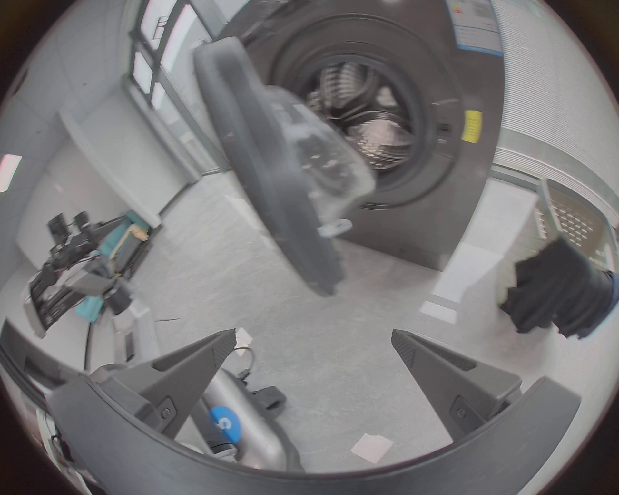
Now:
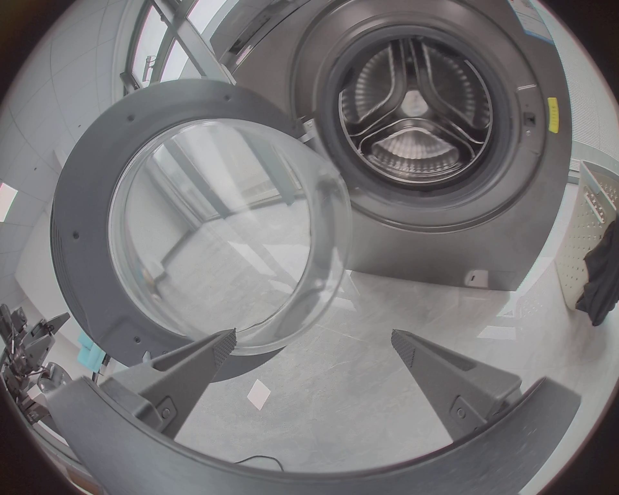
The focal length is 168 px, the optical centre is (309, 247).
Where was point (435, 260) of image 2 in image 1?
[372, 230]
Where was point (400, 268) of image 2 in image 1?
[350, 233]
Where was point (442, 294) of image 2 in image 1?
[380, 259]
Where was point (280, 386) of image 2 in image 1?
[249, 310]
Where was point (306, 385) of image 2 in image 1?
[267, 310]
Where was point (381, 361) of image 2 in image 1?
[321, 299]
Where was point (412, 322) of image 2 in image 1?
[350, 275]
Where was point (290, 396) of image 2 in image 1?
[254, 318]
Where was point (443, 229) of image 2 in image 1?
[373, 206]
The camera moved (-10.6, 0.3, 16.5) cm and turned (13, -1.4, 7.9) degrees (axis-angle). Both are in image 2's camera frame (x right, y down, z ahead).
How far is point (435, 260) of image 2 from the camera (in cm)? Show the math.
Same point in image 1: (372, 230)
Lens distortion: too large to triangulate
Estimated depth ≈ 38.2 cm
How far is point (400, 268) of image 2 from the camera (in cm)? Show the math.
Same point in image 1: (350, 233)
Lens distortion: too large to triangulate
Estimated depth ≈ 48.4 cm
